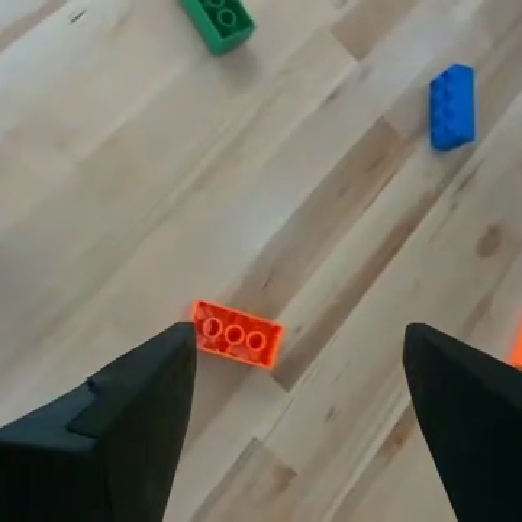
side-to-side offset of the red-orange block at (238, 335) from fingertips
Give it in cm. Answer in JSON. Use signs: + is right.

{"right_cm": -3.0}

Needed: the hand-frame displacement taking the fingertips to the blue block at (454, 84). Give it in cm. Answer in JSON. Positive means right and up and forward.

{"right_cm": 14.8, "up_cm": 6.4, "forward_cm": 32.5}

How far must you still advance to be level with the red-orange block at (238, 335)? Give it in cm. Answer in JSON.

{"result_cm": 19.1}

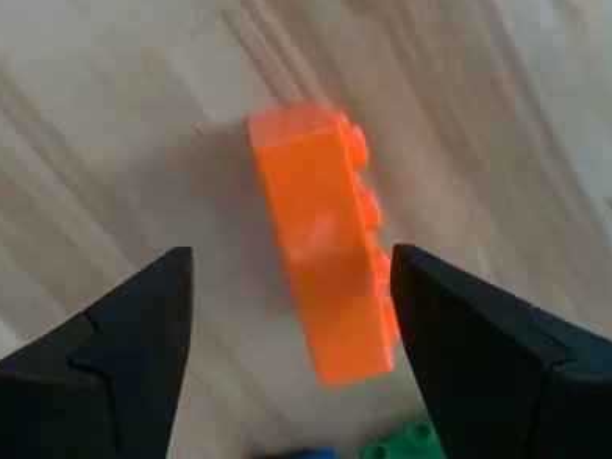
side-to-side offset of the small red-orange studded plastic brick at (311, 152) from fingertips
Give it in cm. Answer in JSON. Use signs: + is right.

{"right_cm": 0.2}

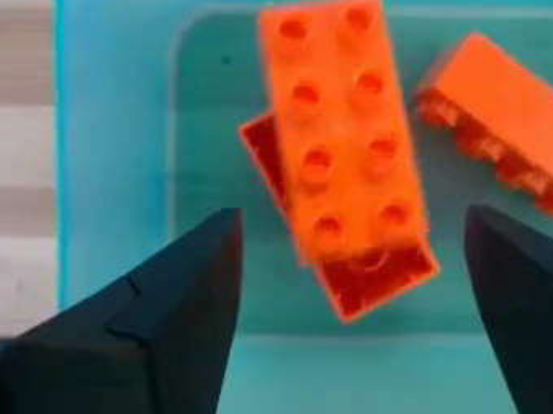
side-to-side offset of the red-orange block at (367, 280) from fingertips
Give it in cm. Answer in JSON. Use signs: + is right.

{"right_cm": 0.4}

